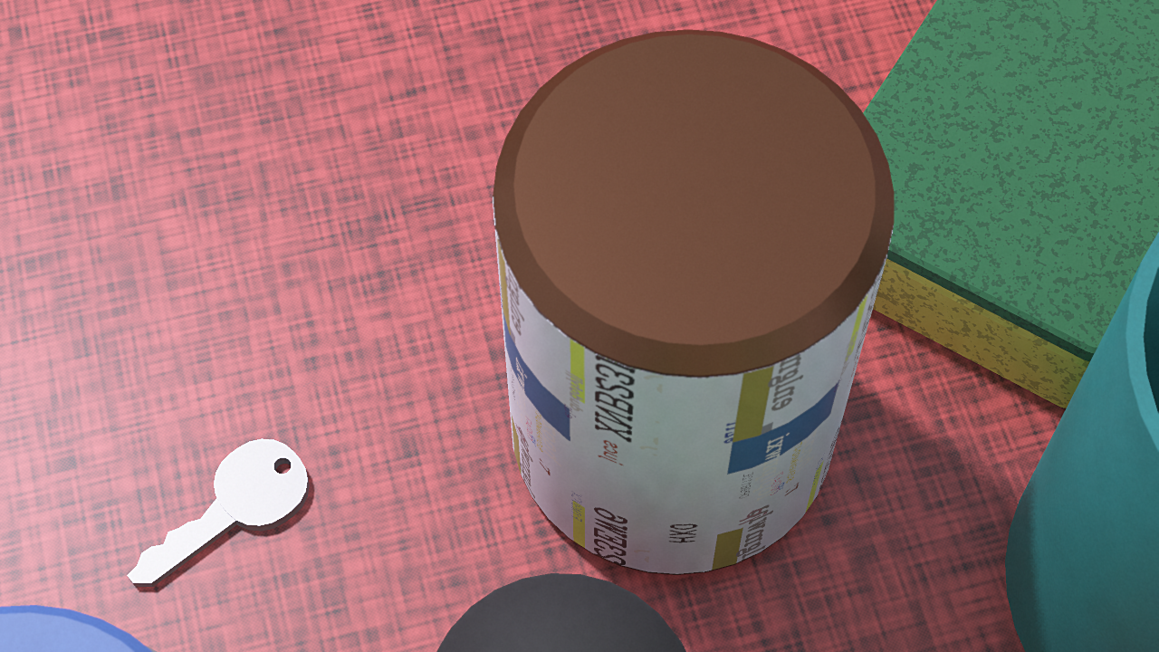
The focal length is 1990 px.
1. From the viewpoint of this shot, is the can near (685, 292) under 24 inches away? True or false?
true
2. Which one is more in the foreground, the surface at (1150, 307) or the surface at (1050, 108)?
the surface at (1150, 307)
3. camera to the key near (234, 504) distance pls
17.7 inches
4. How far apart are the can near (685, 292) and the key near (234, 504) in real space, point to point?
5.7 inches
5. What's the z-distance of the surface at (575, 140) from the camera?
14.5 inches
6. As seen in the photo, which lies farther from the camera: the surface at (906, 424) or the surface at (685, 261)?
the surface at (906, 424)
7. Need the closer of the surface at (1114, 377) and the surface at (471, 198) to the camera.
the surface at (1114, 377)
